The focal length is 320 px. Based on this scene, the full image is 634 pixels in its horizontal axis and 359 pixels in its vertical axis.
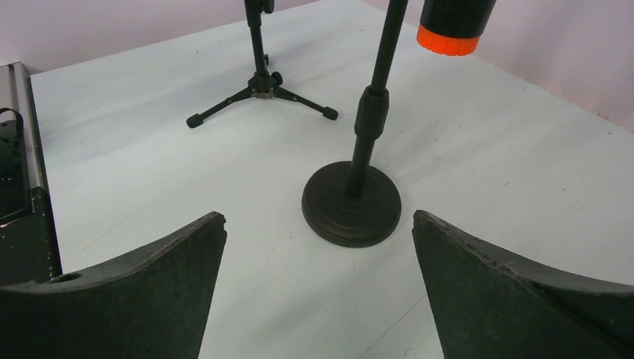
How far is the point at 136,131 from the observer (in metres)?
0.459

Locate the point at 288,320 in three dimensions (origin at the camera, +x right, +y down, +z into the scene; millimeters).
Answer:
(-27, 124, 284)

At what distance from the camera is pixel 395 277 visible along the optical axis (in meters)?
0.311

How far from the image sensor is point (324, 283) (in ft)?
1.007

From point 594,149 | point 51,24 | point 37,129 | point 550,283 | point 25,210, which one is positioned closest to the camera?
point 550,283

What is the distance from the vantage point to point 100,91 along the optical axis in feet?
1.730

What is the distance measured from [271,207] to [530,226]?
0.943 ft

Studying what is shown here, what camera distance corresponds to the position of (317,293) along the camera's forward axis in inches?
11.85

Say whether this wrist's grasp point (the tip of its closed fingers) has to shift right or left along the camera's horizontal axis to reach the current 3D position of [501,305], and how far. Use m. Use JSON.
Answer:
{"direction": "right", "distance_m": 0.045}

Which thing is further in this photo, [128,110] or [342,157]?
[128,110]

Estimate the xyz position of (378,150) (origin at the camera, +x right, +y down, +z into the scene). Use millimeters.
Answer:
(79, -40, 431)

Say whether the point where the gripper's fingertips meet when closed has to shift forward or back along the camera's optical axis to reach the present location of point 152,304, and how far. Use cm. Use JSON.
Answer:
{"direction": "back", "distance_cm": 6.4}

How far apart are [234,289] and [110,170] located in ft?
0.800

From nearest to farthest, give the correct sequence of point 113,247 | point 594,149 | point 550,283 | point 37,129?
1. point 550,283
2. point 113,247
3. point 594,149
4. point 37,129

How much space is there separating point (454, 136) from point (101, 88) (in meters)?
0.567

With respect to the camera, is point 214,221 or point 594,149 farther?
point 594,149

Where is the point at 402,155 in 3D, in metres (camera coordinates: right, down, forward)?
(0.109, -0.033, 0.423)

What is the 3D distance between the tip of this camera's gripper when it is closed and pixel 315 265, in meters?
0.183

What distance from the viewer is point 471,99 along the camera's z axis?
0.510 meters

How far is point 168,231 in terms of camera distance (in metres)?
0.346

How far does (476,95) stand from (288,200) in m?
0.360

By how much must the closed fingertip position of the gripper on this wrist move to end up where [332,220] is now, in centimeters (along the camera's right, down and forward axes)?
(1.4, 2.4, 19.1)

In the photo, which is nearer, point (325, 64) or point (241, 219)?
point (241, 219)

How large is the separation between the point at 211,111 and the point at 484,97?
1.393 feet

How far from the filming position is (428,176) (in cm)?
39.9

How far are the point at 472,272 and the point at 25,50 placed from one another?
80.5 cm

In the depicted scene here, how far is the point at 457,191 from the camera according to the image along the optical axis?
38.3 cm
